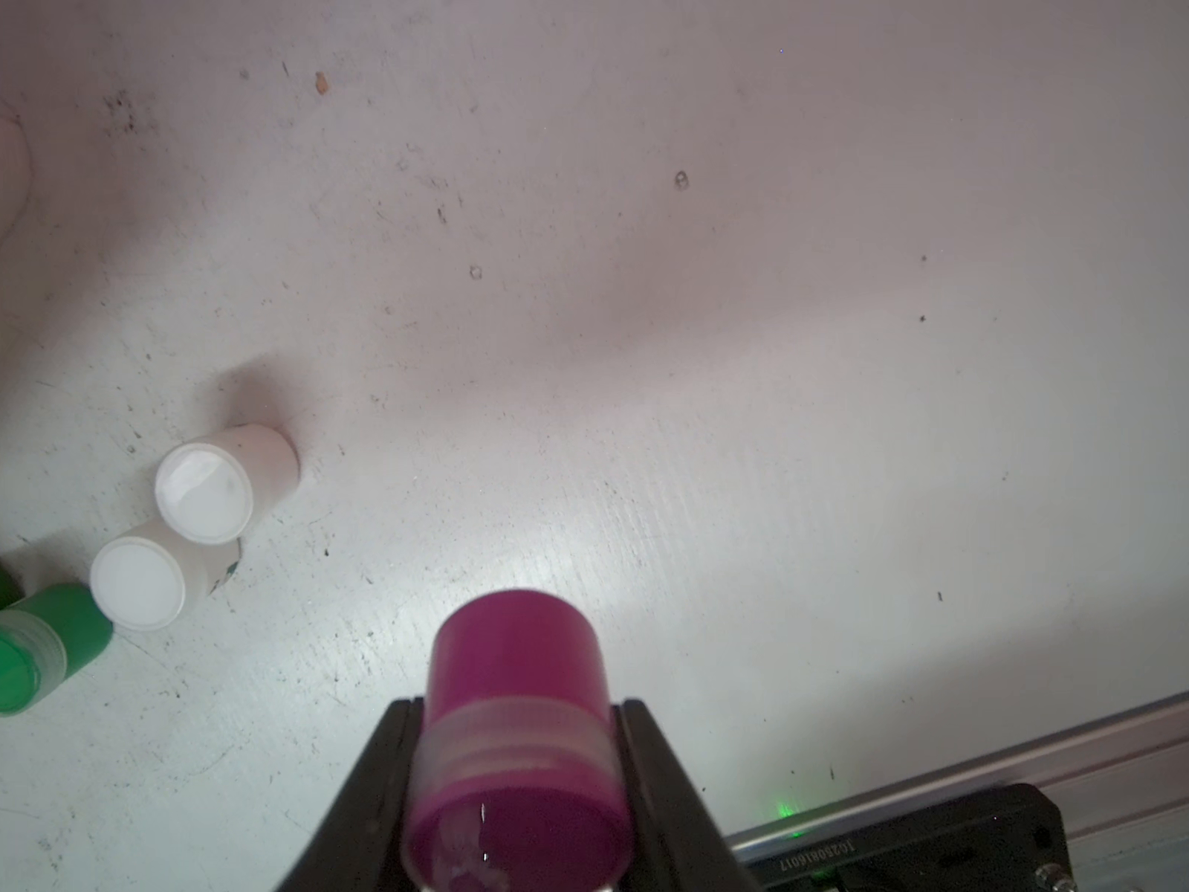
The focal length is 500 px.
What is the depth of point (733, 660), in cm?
20.9
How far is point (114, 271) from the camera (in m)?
0.181
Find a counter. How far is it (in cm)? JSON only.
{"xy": [764, 387], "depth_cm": 18.8}
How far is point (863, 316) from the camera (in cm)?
18.3
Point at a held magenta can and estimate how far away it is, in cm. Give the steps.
Position in the image: (515, 656)
Endpoints: (419, 740), (614, 740)
Apparent span = 614 − 419 = 195 px
Physical span ≈ 3.0 cm
Distance from the camera = focal length × physical span ÷ apparent span = 500 × 3.0 ÷ 195 = 7.7 cm
